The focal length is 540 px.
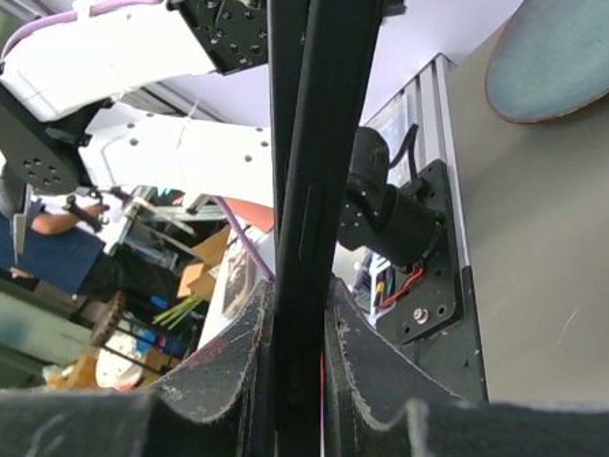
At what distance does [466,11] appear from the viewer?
0.647 m

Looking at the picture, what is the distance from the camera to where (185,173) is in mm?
462

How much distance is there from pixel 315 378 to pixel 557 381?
10.73 inches

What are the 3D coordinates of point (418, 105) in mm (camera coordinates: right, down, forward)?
(147, -158, 680)

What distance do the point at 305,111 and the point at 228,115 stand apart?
0.742m

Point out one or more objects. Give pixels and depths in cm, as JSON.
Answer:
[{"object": "phone case", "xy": [345, 157], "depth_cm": 10.0}]

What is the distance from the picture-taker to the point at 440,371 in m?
0.419

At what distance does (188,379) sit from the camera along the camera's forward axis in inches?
3.19

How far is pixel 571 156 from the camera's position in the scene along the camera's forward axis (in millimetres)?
410

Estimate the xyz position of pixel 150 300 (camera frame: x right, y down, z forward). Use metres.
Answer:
(-0.849, 0.398, 2.977)

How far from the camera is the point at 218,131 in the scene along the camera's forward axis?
0.458m

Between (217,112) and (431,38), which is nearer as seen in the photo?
(431,38)

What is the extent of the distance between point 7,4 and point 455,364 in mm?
713

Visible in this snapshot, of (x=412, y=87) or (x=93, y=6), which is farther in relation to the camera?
(x=412, y=87)

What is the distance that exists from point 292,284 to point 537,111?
399mm

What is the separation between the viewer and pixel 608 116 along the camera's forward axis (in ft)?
1.299

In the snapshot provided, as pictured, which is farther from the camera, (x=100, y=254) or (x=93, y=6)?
(x=100, y=254)

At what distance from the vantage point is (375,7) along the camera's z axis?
0.089 meters
